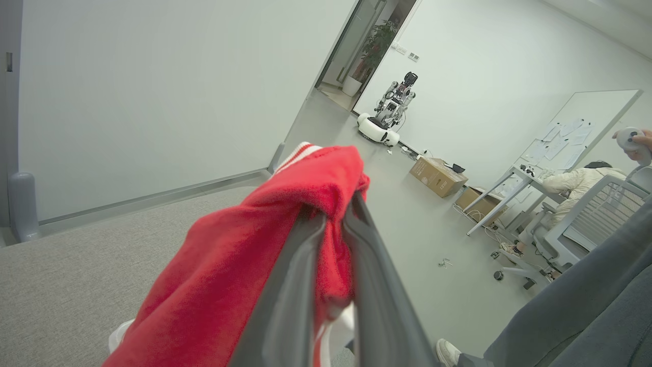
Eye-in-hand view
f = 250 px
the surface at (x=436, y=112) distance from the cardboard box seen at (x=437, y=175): 1.0 m.
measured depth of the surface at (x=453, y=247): 2.0 m.
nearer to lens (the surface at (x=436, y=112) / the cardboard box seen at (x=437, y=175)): The cardboard box seen at (x=437, y=175).
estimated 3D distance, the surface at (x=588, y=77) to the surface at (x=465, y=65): 1.4 m.
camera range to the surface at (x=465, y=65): 3.2 m.
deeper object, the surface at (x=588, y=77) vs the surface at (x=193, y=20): The surface at (x=588, y=77).
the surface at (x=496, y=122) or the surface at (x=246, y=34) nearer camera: The surface at (x=246, y=34).
